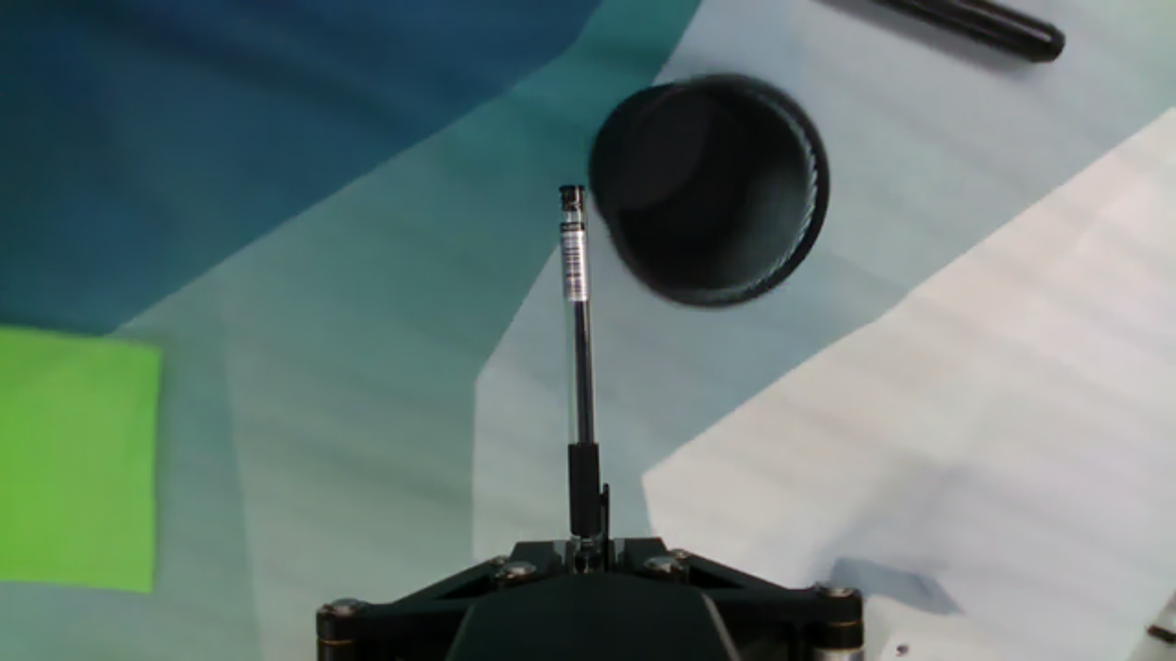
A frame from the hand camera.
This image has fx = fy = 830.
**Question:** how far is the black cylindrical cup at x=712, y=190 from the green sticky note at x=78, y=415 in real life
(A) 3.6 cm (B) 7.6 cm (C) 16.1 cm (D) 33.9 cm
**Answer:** (D) 33.9 cm

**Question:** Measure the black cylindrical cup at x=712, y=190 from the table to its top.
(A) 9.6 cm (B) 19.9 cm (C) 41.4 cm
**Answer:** (A) 9.6 cm

